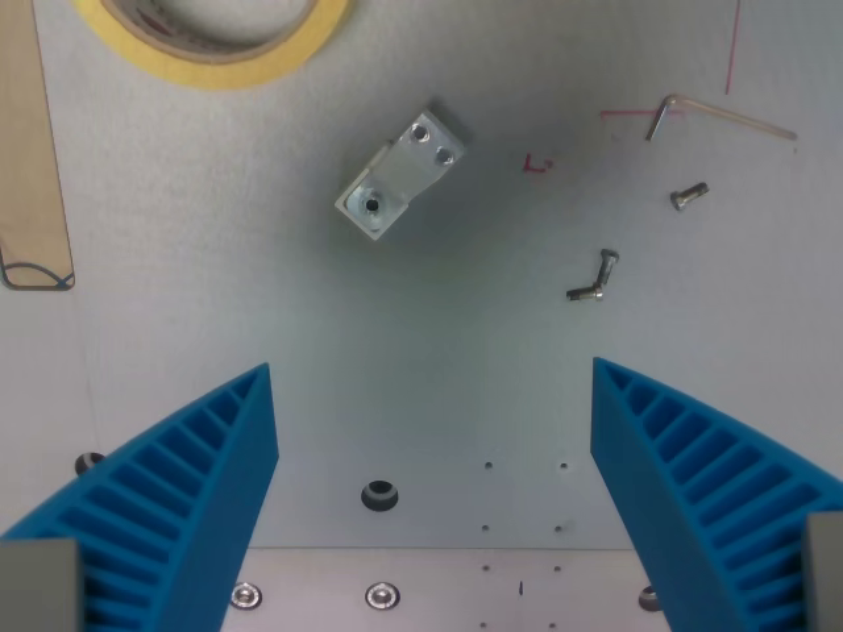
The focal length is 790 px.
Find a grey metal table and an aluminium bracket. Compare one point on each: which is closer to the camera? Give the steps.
Grey metal table: pixel (435, 382), depth ~ 30.0 cm
Aluminium bracket: pixel (402, 171), depth ~ 25.3 cm
Compare the depths: 25.3 < 30.0
Closer to the camera: aluminium bracket
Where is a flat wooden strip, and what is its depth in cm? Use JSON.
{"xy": [29, 146], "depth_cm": 25.8}
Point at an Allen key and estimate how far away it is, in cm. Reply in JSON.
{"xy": [719, 112], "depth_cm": 26.0}
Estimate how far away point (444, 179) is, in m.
0.267
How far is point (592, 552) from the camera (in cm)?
33.4
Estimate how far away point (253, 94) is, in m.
0.254
